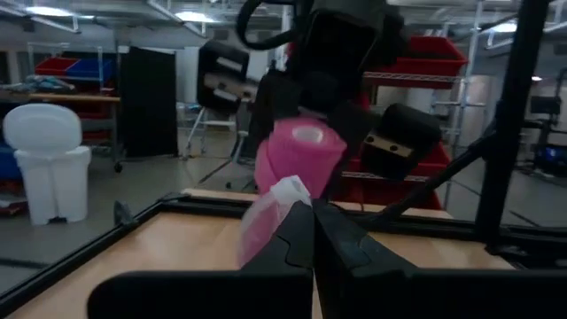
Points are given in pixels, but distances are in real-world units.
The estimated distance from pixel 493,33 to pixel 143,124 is 5.47m.
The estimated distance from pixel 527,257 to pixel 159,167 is 4.27m.
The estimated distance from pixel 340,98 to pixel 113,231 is 0.50m.
